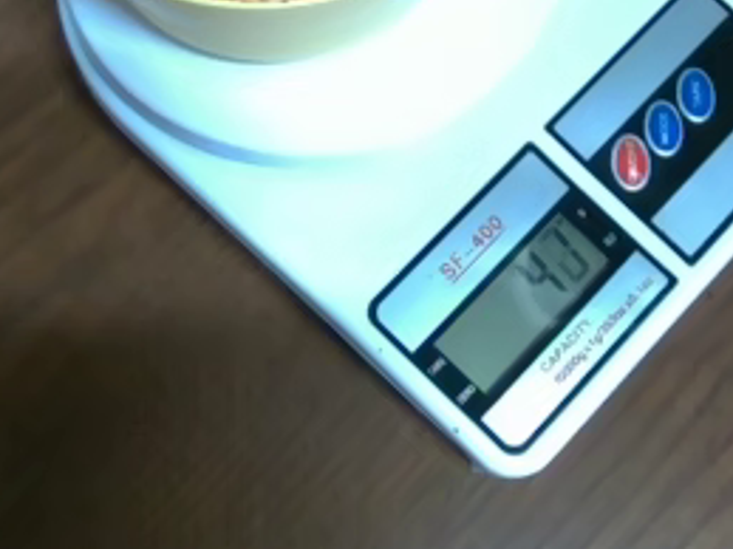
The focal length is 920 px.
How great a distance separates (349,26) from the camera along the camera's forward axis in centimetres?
22.1

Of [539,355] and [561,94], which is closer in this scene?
[539,355]

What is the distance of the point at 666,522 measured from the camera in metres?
0.247

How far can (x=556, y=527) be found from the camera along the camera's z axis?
9.62 inches

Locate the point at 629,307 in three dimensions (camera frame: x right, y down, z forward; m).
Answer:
(0.070, 0.009, 0.251)

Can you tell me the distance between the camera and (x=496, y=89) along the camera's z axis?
264mm

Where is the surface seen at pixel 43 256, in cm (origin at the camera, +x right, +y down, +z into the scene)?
(-9.3, -0.5, 26.2)

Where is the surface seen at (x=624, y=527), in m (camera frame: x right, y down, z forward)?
(0.068, 0.068, 0.245)

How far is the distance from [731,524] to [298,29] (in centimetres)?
17.1

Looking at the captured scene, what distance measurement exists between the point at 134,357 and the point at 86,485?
0.122ft

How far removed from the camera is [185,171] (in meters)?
0.257

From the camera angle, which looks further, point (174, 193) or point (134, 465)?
point (174, 193)

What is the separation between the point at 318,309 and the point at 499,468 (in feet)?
0.206

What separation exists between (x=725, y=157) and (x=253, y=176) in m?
0.133

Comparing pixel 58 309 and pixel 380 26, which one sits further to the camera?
pixel 58 309

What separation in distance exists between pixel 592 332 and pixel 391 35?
95 millimetres

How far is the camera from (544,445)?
239mm

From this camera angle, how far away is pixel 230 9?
0.652 ft

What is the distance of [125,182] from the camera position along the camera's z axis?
0.888 ft

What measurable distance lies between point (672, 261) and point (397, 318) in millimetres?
78

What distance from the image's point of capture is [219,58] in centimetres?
24.2
